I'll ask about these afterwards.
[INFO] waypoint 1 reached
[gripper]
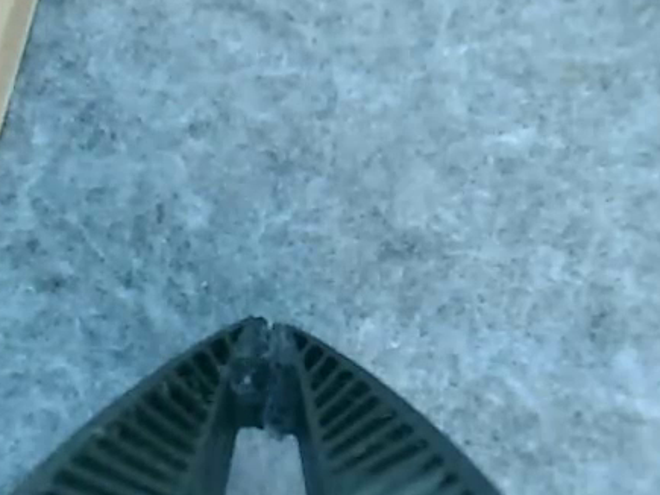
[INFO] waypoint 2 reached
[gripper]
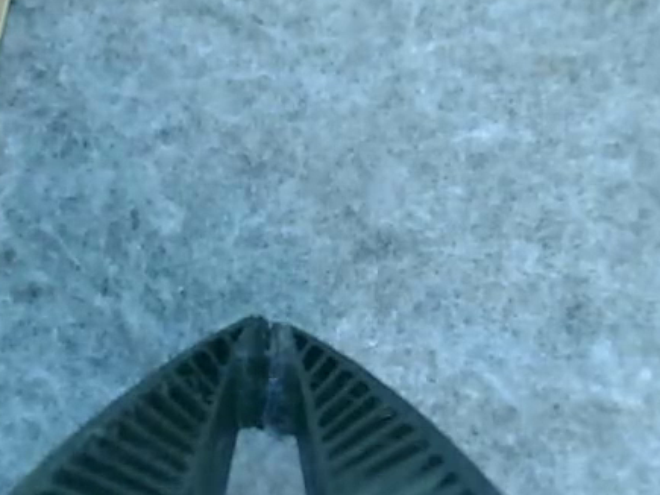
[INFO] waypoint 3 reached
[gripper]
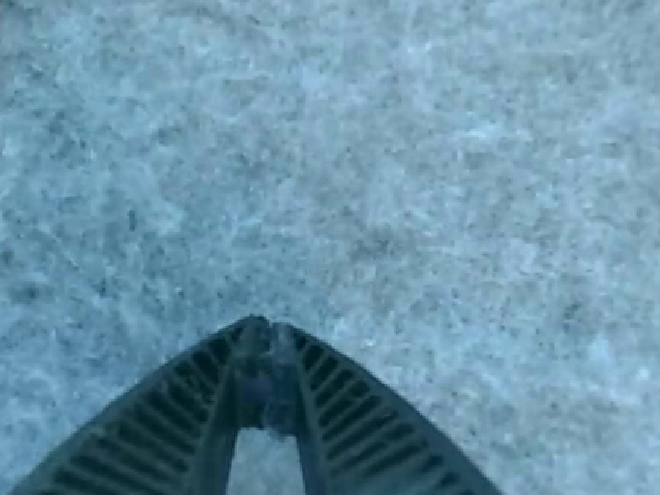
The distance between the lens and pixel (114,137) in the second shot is 14.1 cm.
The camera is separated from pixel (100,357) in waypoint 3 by 13.7 cm.
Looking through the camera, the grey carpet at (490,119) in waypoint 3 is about 14.0 cm away.
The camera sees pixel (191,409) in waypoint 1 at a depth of 10.5 cm.
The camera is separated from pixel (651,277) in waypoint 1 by 13.6 cm.
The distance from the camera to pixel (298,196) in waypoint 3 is 13.9 cm.
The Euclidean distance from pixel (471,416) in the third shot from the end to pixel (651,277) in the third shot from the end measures 4.5 cm.
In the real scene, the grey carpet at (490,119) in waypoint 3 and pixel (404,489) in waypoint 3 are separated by 8.0 cm, point to point.
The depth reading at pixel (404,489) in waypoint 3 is 8.8 cm.
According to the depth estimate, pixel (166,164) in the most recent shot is 14.0 cm from the camera.
